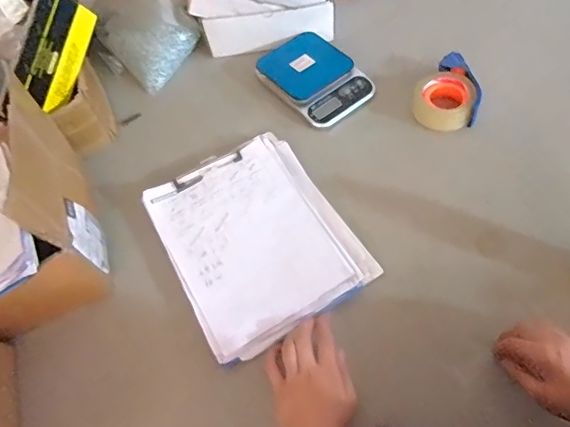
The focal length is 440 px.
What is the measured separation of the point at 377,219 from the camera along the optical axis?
681 mm

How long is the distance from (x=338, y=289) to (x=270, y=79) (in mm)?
421

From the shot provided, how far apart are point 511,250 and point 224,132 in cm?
50.5

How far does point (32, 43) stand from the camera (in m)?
0.662

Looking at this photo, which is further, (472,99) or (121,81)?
(121,81)

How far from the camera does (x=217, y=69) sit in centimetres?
85.8

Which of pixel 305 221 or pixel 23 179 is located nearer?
pixel 23 179

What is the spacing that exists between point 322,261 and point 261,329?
0.406 feet

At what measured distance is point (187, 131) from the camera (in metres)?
0.801

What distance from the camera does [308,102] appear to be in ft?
2.554

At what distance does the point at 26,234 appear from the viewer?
49.3 centimetres

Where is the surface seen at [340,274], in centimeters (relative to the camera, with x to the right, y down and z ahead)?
(7.7, 8.4, 60.5)

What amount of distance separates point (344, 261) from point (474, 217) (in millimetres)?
215

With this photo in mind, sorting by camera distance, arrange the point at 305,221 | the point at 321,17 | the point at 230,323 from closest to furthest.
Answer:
the point at 230,323, the point at 305,221, the point at 321,17

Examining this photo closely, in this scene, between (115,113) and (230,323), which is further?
(115,113)

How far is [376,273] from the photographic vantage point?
2.022ft

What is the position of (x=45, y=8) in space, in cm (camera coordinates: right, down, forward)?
(-34.0, -29.4, 66.2)

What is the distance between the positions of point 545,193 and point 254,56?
56.5cm

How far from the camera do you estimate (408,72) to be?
0.803 metres

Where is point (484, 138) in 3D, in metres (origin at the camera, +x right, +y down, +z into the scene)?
(0.328, -0.123, 0.707)

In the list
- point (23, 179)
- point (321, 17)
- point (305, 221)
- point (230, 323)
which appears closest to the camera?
point (23, 179)

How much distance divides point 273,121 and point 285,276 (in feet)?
0.986

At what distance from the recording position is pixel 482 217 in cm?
65.4
